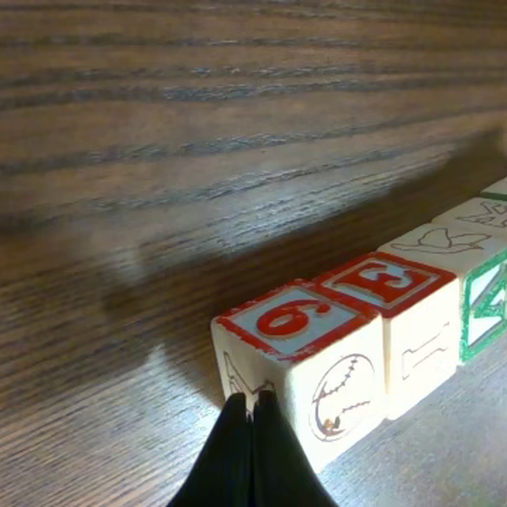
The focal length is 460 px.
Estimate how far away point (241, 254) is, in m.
0.114
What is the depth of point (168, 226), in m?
0.100
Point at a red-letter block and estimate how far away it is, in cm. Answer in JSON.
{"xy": [297, 340], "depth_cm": 9.8}
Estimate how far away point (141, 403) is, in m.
0.106
